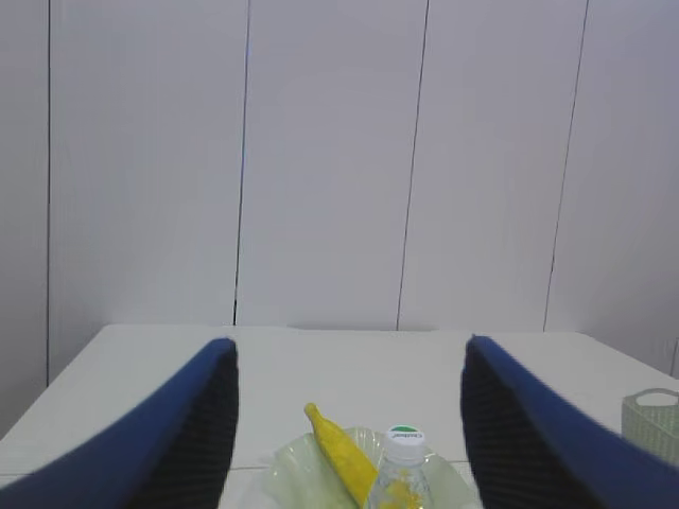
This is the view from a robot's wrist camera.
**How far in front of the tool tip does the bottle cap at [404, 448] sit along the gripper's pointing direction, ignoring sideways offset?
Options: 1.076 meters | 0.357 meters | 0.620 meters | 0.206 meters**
0.206 meters

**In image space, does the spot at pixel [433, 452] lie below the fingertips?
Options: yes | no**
yes

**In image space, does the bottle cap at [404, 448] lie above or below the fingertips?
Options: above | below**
below

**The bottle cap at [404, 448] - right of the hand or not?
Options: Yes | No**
Yes

